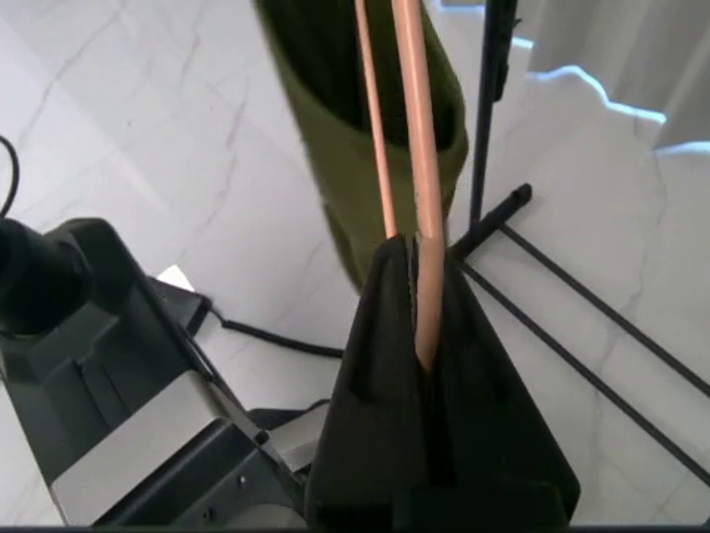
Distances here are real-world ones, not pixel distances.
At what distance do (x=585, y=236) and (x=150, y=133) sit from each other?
49.62 inches

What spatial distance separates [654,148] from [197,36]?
4.741 ft

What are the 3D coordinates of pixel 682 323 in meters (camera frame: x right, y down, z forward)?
(0.705, 0.123, 1.004)

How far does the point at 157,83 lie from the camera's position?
1.548 m

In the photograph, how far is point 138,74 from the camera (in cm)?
158.0

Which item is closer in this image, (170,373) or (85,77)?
(170,373)

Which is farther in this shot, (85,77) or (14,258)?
(85,77)

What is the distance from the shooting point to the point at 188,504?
37.7cm

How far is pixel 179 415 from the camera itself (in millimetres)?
381

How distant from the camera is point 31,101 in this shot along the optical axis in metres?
1.617

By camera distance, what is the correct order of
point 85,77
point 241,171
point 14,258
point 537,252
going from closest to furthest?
point 14,258 → point 537,252 → point 241,171 → point 85,77

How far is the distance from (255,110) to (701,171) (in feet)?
3.983

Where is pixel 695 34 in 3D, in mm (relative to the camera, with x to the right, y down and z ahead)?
(745, -507, 1014)

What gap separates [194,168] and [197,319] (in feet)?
1.533

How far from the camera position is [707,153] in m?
1.166

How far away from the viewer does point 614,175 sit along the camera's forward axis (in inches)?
46.69

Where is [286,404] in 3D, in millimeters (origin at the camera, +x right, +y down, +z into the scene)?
(-153, 303, 1055)

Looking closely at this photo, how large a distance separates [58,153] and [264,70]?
685 millimetres

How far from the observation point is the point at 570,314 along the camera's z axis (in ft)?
3.438

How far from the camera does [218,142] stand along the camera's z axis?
139.9 centimetres

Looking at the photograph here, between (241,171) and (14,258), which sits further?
(241,171)

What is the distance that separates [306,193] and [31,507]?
92.9 centimetres

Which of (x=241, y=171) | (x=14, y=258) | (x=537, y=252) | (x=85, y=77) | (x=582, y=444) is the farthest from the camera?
(x=85, y=77)
